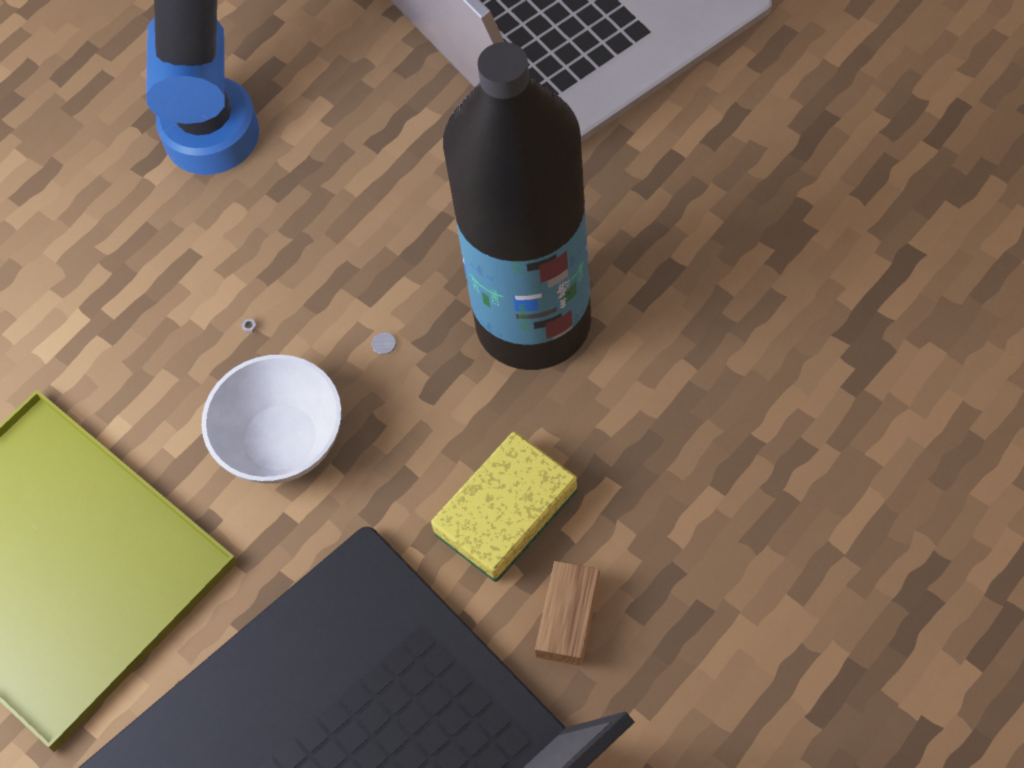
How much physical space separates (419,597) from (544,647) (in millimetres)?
95

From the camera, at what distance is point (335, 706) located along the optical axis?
3.852ft

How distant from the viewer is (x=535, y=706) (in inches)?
45.89

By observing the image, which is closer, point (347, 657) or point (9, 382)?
point (347, 657)

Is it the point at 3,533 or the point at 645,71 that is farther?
the point at 645,71

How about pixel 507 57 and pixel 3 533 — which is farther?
pixel 3 533

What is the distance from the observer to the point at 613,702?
117.6 centimetres

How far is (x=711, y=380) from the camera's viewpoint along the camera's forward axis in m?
1.281

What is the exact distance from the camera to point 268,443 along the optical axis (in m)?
1.278

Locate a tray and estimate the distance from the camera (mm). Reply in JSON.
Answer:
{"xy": [85, 570], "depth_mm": 1243}

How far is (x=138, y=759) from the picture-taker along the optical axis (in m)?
1.168

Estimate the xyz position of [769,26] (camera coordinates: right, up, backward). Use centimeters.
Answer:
(21.0, 29.2, -142.5)

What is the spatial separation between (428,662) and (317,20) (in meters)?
0.575

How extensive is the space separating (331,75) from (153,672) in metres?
0.515

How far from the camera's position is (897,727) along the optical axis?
1154 mm

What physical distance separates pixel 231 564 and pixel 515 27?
50.3cm

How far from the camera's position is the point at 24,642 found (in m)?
1.221

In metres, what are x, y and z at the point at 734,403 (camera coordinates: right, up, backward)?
(0.162, -0.014, -1.271)

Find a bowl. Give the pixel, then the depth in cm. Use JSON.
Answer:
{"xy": [271, 419], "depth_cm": 128.7}
